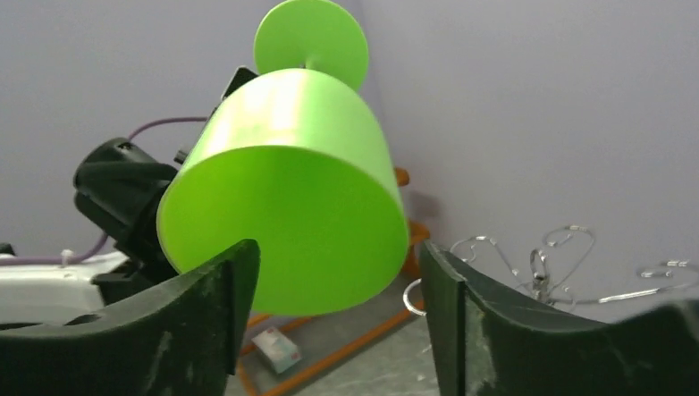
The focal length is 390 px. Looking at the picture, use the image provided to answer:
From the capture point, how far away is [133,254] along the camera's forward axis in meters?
0.319

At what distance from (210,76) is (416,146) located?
1.563ft

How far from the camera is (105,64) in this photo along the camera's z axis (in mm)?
678

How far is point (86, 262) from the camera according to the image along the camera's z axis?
0.370 metres

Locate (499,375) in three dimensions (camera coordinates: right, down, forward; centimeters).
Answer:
(2.7, 3.2, 6.9)

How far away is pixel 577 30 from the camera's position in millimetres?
535

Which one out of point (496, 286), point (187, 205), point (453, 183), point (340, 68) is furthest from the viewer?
point (453, 183)

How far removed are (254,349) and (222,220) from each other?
31.52 inches

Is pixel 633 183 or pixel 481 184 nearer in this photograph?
pixel 633 183

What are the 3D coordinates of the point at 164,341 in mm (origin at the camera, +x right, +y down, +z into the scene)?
(-37, 29, 77)

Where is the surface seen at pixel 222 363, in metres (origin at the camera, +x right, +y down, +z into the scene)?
(-0.036, 0.047, 0.109)

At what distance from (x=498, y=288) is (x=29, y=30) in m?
0.814

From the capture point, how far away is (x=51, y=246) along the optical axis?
0.678 m

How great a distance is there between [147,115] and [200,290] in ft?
2.395

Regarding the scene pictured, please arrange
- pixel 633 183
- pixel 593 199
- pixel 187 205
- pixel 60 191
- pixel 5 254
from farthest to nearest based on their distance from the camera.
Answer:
pixel 60 191
pixel 593 199
pixel 633 183
pixel 5 254
pixel 187 205

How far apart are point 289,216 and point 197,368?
0.201 ft

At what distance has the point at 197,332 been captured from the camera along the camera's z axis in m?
0.092

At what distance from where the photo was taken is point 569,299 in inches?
27.82

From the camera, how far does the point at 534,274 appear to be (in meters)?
0.359

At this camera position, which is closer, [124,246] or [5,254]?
[124,246]

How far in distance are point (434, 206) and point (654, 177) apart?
0.478 m

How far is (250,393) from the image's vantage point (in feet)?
2.392

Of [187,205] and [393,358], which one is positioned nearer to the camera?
[187,205]
